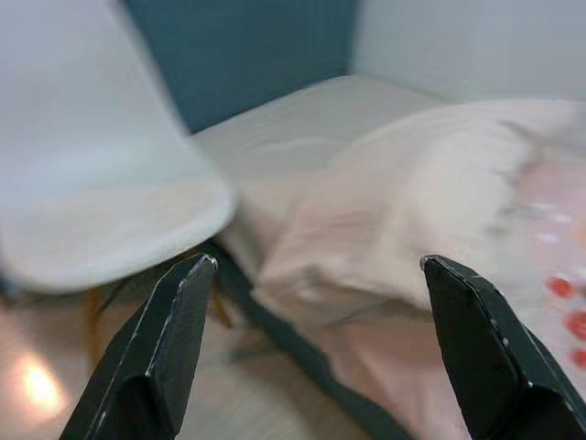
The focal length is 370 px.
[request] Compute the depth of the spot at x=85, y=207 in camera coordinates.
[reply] 784 mm
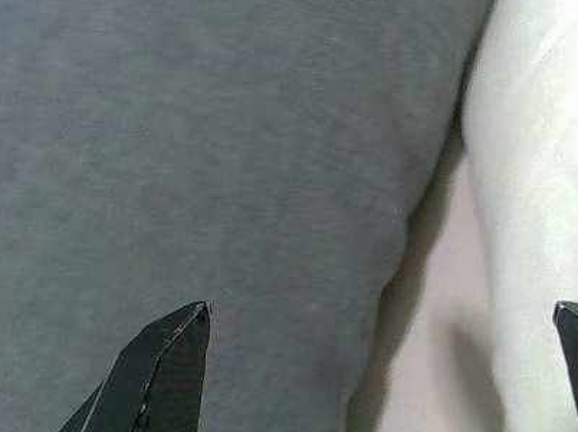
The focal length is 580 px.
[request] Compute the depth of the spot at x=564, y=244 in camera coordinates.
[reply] 142 mm
